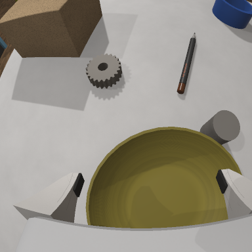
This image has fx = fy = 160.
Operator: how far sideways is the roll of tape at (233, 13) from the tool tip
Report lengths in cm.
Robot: 17.7 cm right
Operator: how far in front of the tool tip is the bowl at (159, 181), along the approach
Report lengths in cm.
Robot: approximately 4.4 cm
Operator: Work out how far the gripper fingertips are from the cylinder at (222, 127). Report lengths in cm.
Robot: approximately 9.9 cm
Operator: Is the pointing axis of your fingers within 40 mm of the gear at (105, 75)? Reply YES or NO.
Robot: NO
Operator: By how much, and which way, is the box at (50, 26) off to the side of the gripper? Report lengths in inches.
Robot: 5.3 in left
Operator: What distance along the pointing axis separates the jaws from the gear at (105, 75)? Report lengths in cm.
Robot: approximately 13.2 cm
